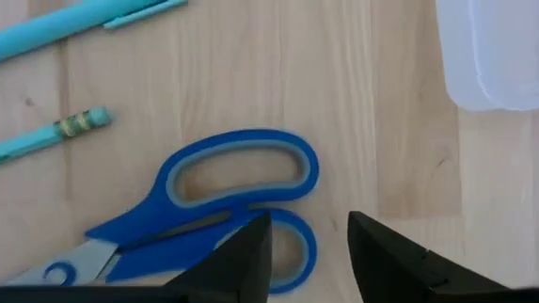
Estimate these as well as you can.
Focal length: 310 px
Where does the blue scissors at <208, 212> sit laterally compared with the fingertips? Just about 0.041 meters to the left.
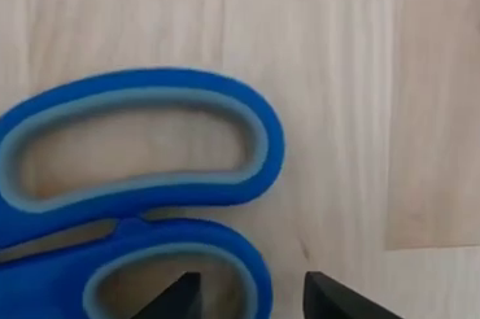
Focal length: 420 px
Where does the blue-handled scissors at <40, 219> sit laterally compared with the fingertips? Just about 0.049 meters to the left.
